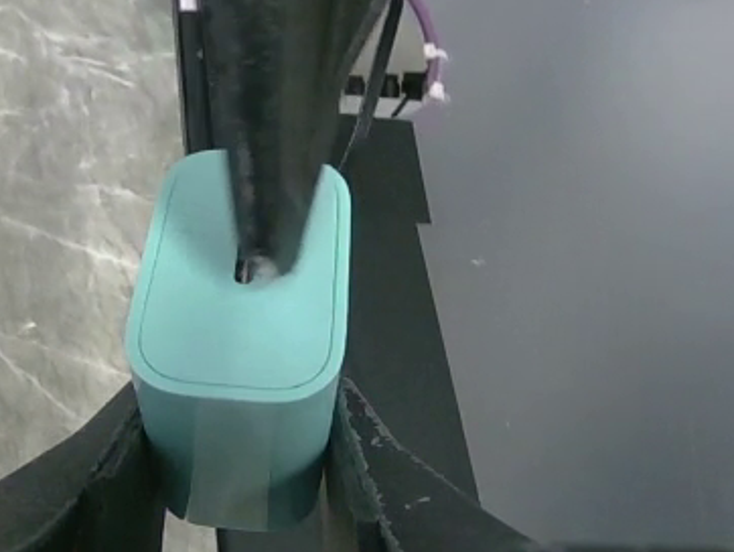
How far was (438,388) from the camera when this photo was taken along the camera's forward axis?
377 millimetres

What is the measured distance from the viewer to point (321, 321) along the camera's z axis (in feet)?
0.325

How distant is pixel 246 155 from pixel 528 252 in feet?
1.178

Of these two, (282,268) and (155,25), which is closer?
(282,268)

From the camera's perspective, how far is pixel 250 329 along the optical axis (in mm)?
98

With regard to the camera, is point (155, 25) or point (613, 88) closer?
point (155, 25)

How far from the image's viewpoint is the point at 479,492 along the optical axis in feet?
1.184

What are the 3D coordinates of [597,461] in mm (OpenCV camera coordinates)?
(109, 89, 389)

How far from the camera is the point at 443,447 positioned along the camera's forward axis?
364 millimetres

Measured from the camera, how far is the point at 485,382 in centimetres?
38.8

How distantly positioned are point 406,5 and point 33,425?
1.063 feet

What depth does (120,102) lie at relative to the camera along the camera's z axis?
15.54 inches

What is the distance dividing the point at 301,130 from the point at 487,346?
31.8 centimetres

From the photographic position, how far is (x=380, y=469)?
9.9cm

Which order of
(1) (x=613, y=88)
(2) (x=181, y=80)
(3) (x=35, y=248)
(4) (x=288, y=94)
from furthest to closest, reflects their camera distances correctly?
(1) (x=613, y=88)
(2) (x=181, y=80)
(3) (x=35, y=248)
(4) (x=288, y=94)

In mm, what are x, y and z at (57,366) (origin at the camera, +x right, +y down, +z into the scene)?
(-131, 38, 323)

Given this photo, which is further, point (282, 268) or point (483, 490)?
point (483, 490)

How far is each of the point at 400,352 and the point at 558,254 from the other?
0.117 m

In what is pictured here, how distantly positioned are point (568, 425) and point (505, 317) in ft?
0.198

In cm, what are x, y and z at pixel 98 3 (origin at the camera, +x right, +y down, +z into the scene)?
(-14.5, -14.8, 42.0)

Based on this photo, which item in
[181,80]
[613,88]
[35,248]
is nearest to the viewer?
[35,248]

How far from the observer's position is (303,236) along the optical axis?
10.1cm

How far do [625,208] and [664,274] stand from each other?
44mm
